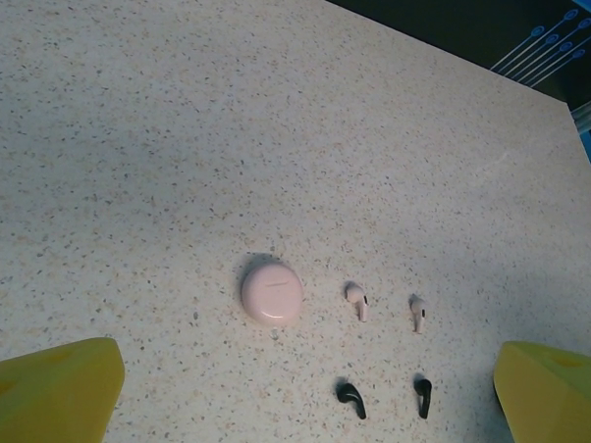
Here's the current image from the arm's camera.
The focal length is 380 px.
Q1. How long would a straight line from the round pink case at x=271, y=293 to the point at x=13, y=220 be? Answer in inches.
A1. 7.2 inches.

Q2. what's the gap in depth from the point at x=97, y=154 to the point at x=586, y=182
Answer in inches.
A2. 14.0 inches.

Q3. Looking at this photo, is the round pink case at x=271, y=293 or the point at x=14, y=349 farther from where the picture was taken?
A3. The round pink case at x=271, y=293.

